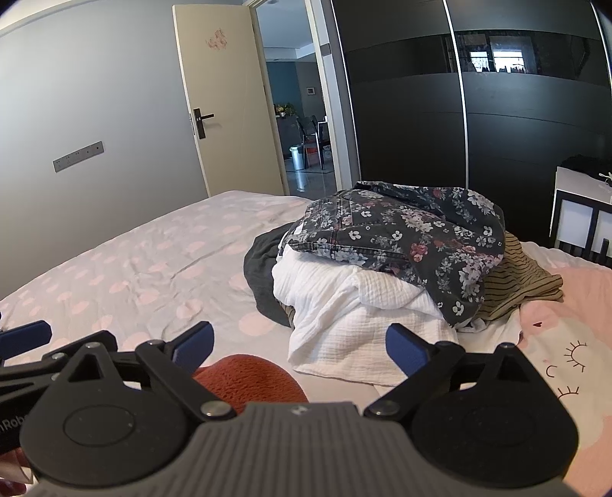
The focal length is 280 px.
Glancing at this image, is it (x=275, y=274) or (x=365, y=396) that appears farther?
(x=275, y=274)

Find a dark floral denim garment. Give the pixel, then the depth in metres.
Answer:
[406,233], 0.459 metres

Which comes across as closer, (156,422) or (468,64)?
(156,422)

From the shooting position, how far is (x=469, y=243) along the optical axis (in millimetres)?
430

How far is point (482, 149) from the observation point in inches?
49.35

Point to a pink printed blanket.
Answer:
[566,344]

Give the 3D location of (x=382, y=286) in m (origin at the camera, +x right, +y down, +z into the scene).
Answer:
(0.125, 0.050, 0.435)

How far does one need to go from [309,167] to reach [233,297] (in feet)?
12.74

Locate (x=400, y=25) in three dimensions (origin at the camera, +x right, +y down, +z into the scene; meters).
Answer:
(0.588, -1.376, 1.227)

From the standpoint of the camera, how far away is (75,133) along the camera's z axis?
4.770 ft

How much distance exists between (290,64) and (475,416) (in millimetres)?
5177

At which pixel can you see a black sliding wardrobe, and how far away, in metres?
(478, 114), 1.176 metres

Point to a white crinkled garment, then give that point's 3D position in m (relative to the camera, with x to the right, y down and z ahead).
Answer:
(344, 306), at (0.068, 0.083, 0.452)

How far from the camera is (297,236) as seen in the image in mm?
512

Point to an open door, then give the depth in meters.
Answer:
(222, 107), 2.084 meters

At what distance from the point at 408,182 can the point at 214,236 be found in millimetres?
1331

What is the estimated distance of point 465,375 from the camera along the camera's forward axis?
7.5 centimetres

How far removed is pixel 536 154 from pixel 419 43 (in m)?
0.90

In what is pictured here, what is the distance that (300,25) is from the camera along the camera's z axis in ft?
9.72

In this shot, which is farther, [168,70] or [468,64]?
[168,70]

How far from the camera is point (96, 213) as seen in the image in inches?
67.57

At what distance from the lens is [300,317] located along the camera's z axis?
1.631ft
